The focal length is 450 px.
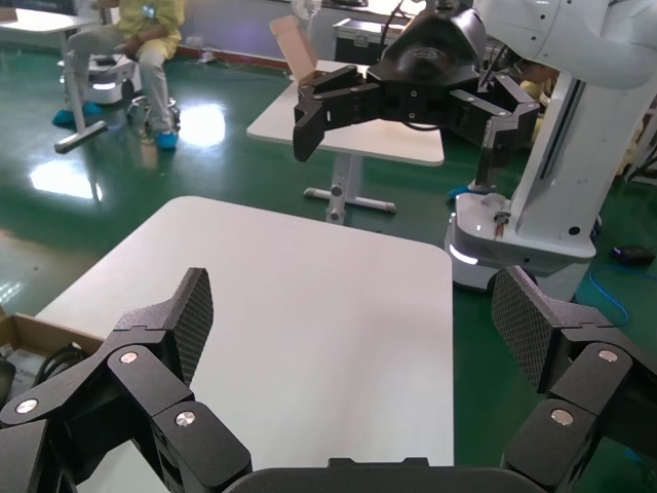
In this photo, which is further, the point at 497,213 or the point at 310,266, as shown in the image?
the point at 497,213

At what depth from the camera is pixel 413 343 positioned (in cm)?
65.8

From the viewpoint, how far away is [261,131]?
1359 mm

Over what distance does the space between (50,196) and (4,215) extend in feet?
0.880

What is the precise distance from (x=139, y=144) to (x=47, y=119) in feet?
3.021

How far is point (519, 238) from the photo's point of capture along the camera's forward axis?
1.949 metres

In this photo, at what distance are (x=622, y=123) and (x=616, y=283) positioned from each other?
44.68 inches

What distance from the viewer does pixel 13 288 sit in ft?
6.182

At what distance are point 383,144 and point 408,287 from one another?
0.731 meters

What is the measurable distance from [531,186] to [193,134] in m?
2.619

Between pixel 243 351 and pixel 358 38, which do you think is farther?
pixel 358 38

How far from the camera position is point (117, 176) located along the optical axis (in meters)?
2.826

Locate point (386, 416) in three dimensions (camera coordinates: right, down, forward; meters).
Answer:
(0.071, 0.209, 0.547)

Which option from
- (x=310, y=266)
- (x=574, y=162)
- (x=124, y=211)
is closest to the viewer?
(x=310, y=266)

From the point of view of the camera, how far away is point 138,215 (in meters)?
2.468

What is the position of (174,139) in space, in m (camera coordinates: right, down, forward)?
(-1.142, -0.792, 3.284)

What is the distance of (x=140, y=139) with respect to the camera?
3361mm

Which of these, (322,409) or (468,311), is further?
(468,311)

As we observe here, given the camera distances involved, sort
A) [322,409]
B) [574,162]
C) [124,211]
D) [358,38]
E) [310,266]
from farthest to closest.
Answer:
[358,38]
[124,211]
[574,162]
[310,266]
[322,409]

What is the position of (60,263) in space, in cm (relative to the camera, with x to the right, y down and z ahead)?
(-125.7, 8.0, 205.5)

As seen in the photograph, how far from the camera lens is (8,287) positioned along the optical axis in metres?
1.889

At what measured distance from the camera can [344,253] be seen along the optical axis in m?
0.845

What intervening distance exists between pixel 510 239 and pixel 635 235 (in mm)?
1541
